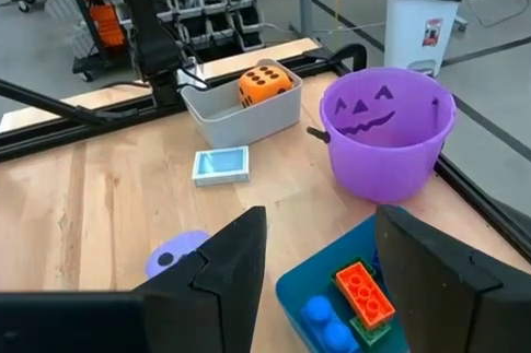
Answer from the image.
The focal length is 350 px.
The physical width of the die comes out to 93mm.
From the lens, the green brick located at column 372, row 336 is about 368mm away.
The die lies at roughly 632mm from the camera.
From the viewpoint of this photo, the small blue brick located at column 331, row 331 is 336mm away.
